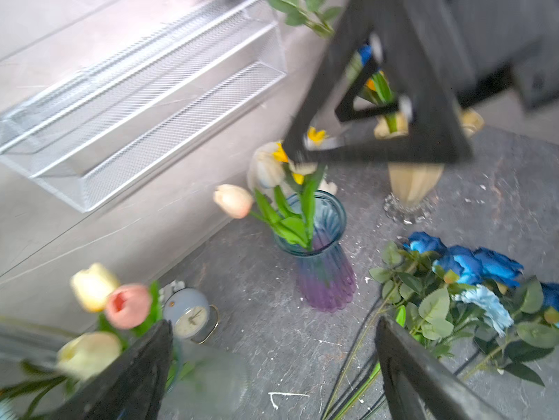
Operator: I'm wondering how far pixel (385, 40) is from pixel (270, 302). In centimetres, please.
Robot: 48.4 centimetres
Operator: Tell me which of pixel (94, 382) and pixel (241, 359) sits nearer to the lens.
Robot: pixel (94, 382)
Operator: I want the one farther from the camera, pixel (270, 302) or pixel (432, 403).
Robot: pixel (270, 302)
